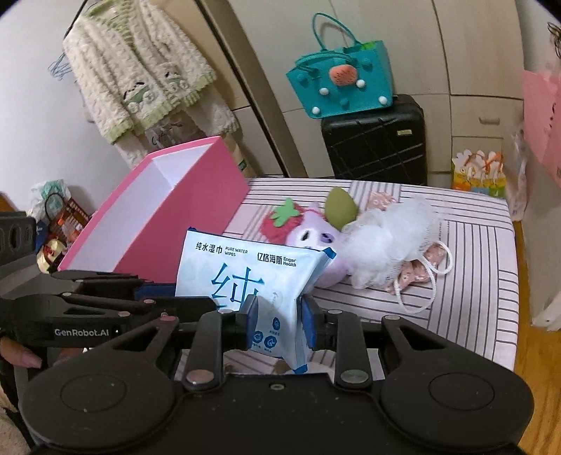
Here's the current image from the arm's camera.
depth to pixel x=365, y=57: 572 mm
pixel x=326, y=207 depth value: 291 mm
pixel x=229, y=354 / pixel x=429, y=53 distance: 1017 mm
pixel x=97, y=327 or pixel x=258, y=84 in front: pixel x=97, y=327
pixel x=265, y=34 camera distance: 734 mm
